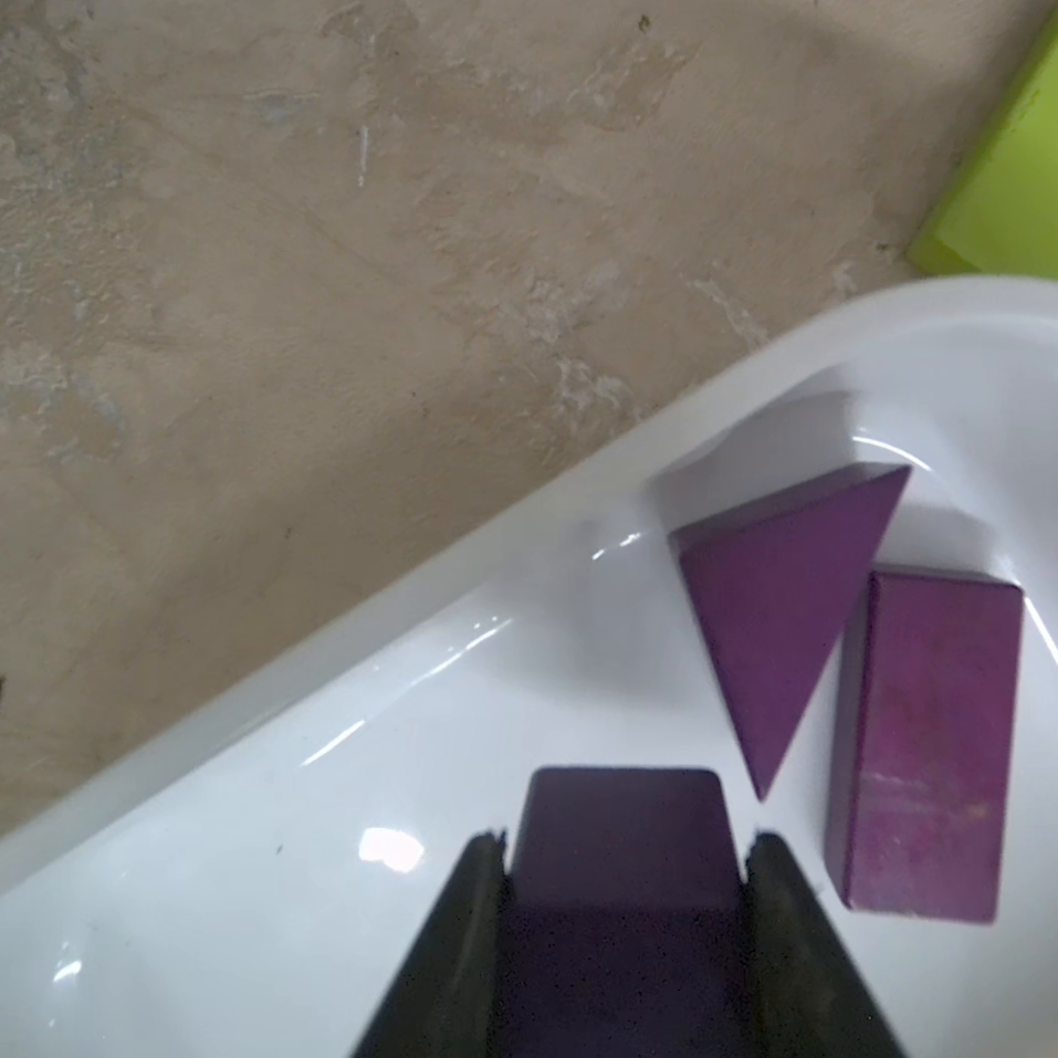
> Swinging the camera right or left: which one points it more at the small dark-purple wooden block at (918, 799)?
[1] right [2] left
[1]
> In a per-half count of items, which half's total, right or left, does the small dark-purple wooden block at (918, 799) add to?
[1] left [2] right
[2]
